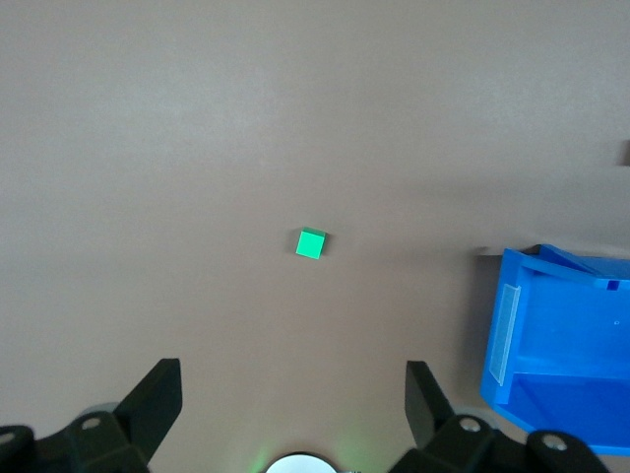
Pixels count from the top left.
Assess if the spot at pixel <354, 116> is at a larger distance from the camera than the spot at pixel <5, 299>. True or false?
=> false
Determine whether the spot at pixel <589, 428> is located at a distance greater than 20 cm from the camera. True or false?
=> true
Which of the spot at pixel <427, 375> and the spot at pixel <138, 92> is the camera farther from? Tell me briefly.
=> The spot at pixel <138, 92>, it's more distant.
How much depth separates the spot at pixel <548, 22> from the spot at pixel <103, 192>? Give it in cm. Tell me briefly.
=> Just about 8.9 cm.
